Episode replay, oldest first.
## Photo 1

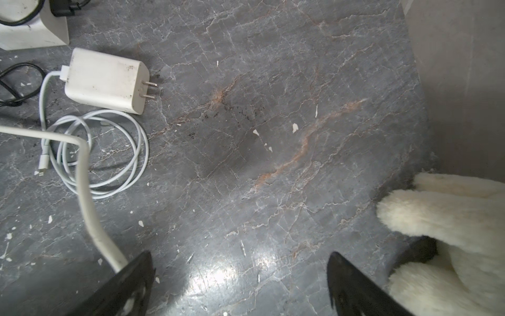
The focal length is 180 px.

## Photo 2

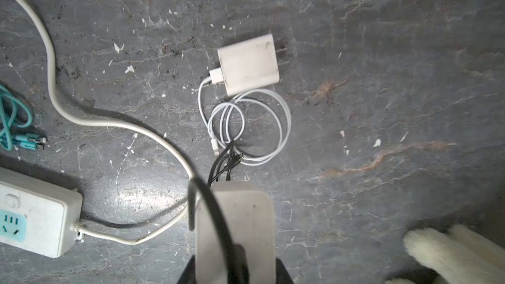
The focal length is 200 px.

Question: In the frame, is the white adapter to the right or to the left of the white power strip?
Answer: right

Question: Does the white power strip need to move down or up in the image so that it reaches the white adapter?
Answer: up

